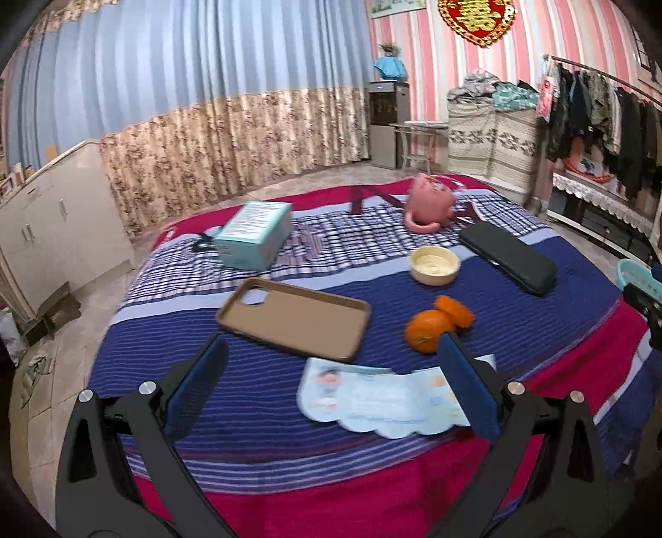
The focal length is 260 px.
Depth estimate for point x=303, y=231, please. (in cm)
38.3 cm

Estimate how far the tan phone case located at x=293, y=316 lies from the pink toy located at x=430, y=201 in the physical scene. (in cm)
25.0 cm

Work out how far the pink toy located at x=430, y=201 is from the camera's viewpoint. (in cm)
34.5 cm

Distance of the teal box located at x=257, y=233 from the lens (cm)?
30.4 cm

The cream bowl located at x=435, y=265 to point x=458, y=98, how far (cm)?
206.2 cm

